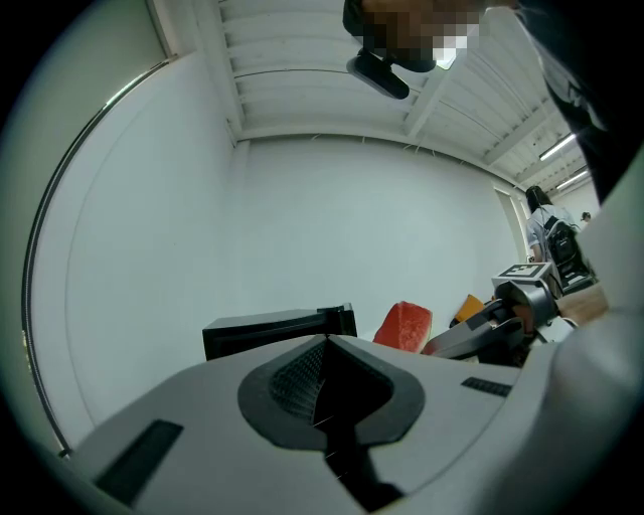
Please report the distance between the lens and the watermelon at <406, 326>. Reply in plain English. From the viewpoint of this photo, the watermelon at <406, 326> is 13.3 centimeters away.
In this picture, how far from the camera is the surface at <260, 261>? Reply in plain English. The photo places the surface at <260, 261> at a depth of 105.5 centimeters.
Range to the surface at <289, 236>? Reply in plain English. The distance between the lens and the surface at <289, 236> is 110.1 centimeters.
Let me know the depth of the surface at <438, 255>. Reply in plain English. The scene depth at the surface at <438, 255> is 117.8 centimeters.
